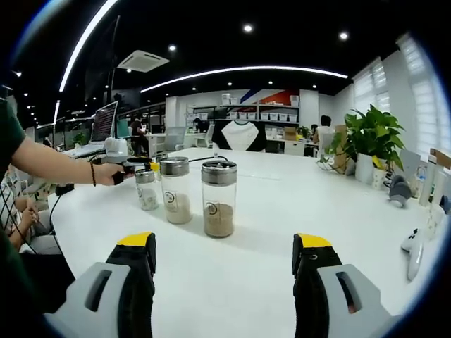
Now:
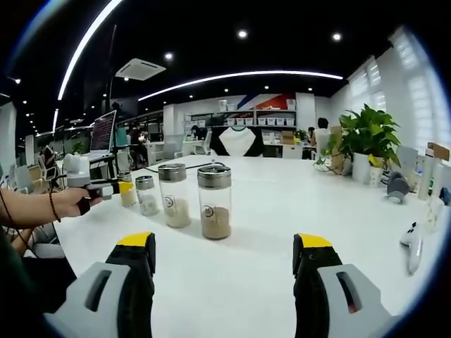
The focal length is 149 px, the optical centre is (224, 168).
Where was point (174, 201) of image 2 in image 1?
[175, 196]
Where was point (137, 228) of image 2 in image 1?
[136, 224]
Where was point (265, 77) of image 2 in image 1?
[269, 72]
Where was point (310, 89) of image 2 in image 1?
[314, 86]
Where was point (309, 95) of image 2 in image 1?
[313, 92]
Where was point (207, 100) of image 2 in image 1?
[210, 93]
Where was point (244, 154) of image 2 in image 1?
[247, 149]
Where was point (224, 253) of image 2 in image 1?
[226, 253]
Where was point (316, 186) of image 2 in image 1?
[319, 185]
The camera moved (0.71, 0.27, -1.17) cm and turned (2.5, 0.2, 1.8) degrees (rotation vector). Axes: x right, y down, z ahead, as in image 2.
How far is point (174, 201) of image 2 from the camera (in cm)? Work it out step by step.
In image 1: (175, 196)
Lens distortion: small
With the camera's turn undone = (175, 196) rotated by (-2.5, -0.2, -1.8) degrees = (175, 204)
Shift in y = 204 - 201 = 3 px, too small to triangulate
Estimated depth ≈ 25.8 cm
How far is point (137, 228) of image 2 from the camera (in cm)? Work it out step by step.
In image 1: (136, 224)
Lens distortion: too large to triangulate
Estimated depth ≈ 25.4 cm
